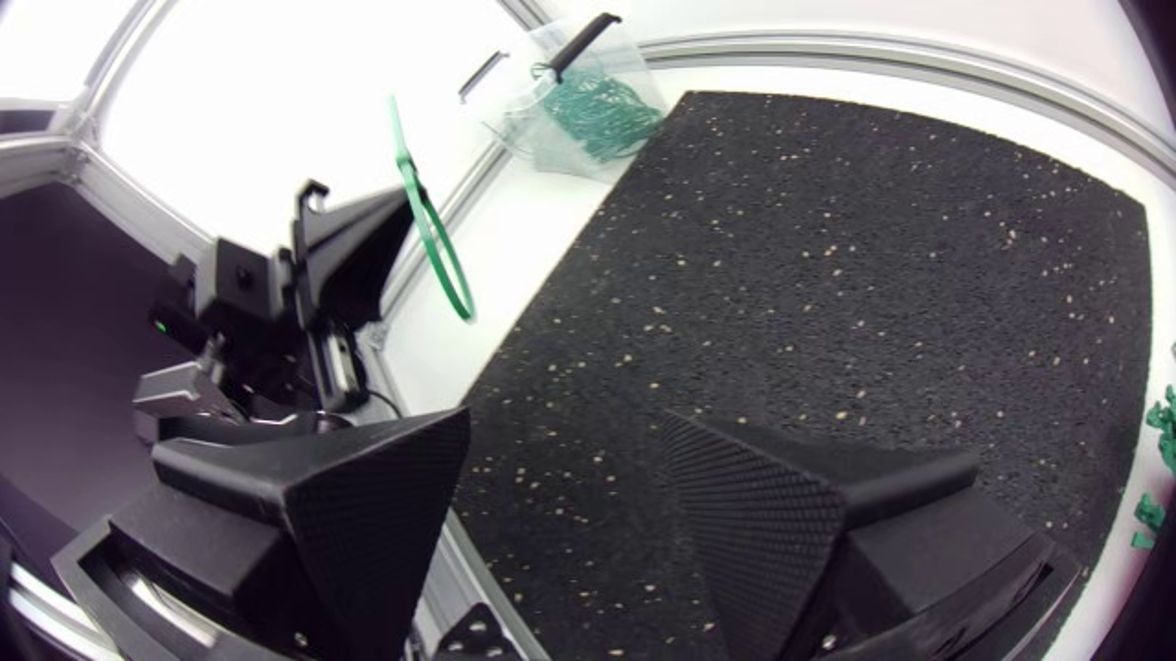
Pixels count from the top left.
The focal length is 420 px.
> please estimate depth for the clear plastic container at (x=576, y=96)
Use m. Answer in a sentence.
The distance between the lens and the clear plastic container at (x=576, y=96) is 0.434 meters.
